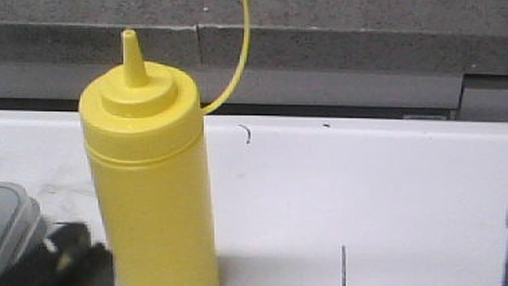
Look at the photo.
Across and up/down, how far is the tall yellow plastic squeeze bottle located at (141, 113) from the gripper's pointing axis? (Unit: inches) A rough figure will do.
3 left, 2 down
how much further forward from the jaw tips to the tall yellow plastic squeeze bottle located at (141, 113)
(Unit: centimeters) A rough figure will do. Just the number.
20
